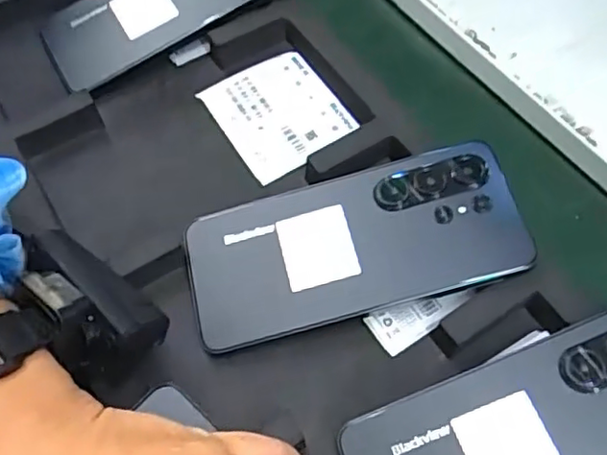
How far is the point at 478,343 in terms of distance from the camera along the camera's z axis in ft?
1.027

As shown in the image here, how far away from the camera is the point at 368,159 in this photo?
13.57 inches

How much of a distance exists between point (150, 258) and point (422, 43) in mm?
228

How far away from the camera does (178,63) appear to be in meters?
0.412

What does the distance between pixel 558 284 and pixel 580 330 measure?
0.034 metres

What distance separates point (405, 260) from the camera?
31.1cm

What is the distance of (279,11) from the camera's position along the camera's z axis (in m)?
0.410

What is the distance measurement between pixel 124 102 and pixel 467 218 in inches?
8.87

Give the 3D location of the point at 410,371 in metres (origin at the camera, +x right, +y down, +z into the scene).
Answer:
(0.053, 0.071, 0.308)

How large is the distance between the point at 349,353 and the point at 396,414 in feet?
0.142

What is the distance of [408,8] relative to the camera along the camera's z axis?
42.6 cm

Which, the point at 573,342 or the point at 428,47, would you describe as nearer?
the point at 573,342

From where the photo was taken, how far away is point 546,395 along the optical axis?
273mm

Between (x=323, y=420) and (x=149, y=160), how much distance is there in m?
0.184

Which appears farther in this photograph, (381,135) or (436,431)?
(381,135)

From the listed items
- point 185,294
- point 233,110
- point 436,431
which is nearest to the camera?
point 436,431

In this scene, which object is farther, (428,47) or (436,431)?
(428,47)

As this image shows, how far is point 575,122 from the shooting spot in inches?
14.47

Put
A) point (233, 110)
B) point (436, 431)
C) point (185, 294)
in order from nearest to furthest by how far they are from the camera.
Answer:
point (436, 431), point (185, 294), point (233, 110)

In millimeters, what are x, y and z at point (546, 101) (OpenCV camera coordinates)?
(147, -76, 378)

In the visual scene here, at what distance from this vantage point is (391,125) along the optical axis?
36.5 centimetres

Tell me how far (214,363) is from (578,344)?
17.1cm

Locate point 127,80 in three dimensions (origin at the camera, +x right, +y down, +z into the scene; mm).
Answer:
(-113, -94, 400)
